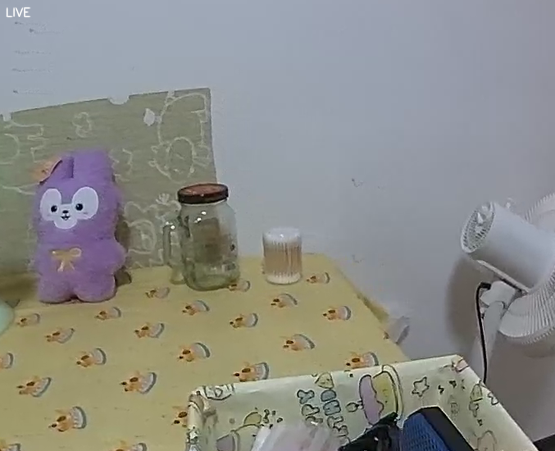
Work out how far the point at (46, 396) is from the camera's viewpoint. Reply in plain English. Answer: I'd estimate 18.0 inches.
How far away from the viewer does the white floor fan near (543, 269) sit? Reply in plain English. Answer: Somewhere near 29.2 inches.
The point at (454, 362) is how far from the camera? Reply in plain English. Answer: Approximately 13.4 inches.
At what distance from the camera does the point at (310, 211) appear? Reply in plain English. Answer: Maybe 33.3 inches.
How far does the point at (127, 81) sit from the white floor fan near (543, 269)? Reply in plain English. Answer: Just about 28.3 inches.
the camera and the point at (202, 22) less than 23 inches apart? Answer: No.
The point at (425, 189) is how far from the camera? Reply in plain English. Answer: It's about 34.7 inches away.
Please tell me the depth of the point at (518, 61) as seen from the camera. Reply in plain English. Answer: It's 33.6 inches away.
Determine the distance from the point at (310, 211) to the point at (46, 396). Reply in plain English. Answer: About 20.5 inches apart.
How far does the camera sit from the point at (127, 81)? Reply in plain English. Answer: About 28.6 inches.
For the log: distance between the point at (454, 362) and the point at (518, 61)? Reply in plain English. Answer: Straight line: 29.1 inches.
